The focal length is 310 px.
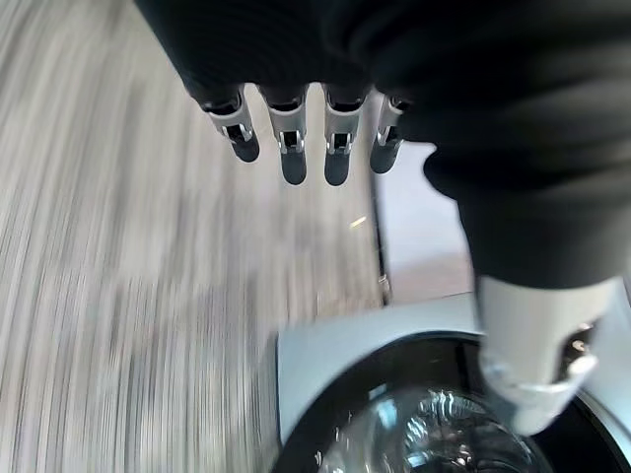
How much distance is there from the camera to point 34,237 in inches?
19.30

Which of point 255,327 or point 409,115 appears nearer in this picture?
point 409,115

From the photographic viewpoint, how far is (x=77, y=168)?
1.817 feet

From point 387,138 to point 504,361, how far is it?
10.0cm

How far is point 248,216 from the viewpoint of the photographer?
810mm

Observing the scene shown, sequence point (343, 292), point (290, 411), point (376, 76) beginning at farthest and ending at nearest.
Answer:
point (343, 292) > point (290, 411) > point (376, 76)

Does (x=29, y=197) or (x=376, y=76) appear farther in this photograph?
(x=29, y=197)

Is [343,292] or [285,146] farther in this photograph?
[343,292]

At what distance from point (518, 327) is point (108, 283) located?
641 millimetres

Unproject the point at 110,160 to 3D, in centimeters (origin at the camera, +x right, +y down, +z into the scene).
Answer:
(-40.8, -18.2, 59.6)

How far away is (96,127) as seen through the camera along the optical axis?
58.9cm

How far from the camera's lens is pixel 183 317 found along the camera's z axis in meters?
0.63

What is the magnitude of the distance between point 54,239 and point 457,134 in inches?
25.59

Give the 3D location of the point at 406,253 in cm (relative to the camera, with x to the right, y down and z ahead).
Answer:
(30.3, -0.2, 110.3)

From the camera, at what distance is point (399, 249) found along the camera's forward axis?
1.12 m

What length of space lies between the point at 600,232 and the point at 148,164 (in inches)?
29.28

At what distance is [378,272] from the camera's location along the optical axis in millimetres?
1181

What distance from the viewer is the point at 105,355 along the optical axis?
20.66 inches

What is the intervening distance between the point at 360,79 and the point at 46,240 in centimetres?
62.8

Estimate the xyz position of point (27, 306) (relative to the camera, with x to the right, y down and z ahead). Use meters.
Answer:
(-0.449, 0.080, 0.467)

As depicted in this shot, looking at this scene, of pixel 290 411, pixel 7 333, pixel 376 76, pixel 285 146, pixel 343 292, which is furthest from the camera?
pixel 343 292

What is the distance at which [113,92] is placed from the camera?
62.4cm

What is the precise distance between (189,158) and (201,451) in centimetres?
62.3
